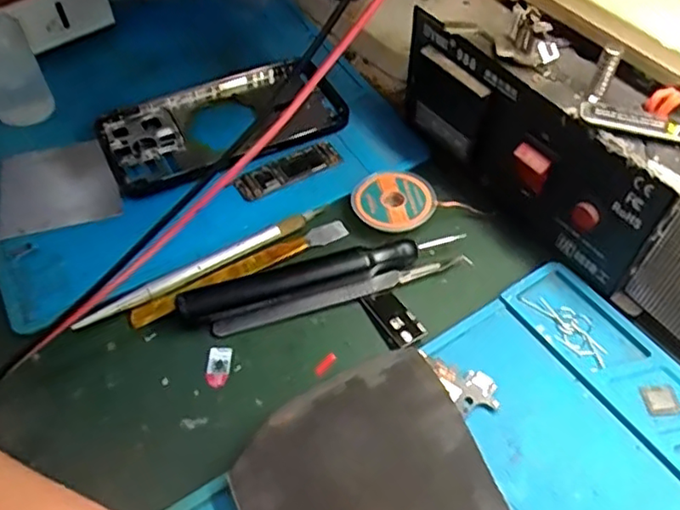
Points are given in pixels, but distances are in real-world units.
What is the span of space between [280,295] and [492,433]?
118mm

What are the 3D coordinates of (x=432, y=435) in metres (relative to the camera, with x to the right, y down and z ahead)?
(0.037, 0.073, 0.250)

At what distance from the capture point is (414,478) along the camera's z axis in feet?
0.806

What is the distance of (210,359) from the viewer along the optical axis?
293 mm

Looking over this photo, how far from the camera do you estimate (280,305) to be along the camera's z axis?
30.9cm

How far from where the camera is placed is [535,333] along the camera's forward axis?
0.979 ft

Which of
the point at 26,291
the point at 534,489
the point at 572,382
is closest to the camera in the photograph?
the point at 534,489

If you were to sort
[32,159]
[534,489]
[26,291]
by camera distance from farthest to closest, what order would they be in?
[32,159] → [26,291] → [534,489]

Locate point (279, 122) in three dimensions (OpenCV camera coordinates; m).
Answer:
(-0.026, -0.058, 0.271)

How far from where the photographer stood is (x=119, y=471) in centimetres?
26.6

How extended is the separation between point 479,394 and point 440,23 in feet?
0.596

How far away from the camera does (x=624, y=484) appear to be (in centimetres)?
25.7

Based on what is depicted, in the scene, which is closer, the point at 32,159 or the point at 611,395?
the point at 611,395

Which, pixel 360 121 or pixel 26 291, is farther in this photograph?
pixel 360 121

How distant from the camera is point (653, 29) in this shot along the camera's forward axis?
27.3 centimetres

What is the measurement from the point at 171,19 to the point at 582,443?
1.249ft

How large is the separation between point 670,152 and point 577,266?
0.076 m

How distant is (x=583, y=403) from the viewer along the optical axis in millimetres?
278

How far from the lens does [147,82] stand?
43.4 cm

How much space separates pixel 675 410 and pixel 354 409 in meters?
0.142

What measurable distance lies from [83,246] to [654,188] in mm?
275

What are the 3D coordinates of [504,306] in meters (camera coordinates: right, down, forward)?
(0.081, 0.025, 0.308)

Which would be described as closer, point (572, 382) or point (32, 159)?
point (572, 382)
